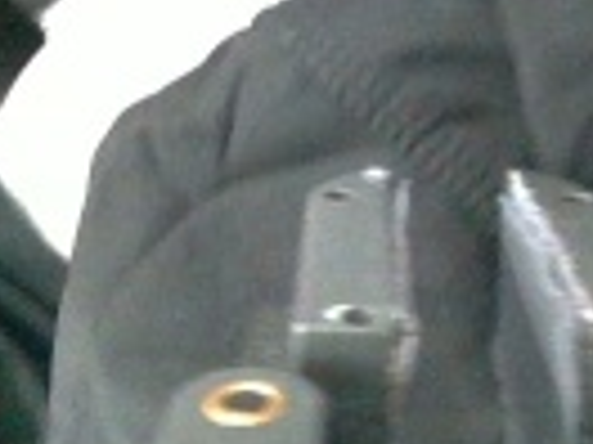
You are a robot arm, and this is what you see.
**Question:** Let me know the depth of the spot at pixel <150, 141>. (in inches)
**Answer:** 7.6 in.

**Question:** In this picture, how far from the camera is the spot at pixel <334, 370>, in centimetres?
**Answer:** 7.6 cm.

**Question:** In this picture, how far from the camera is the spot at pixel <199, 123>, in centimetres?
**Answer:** 18.8 cm.

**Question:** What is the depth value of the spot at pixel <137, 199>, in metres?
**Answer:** 0.191 m.

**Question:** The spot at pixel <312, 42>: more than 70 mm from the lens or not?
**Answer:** Yes.

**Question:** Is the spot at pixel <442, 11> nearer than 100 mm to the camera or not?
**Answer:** No.

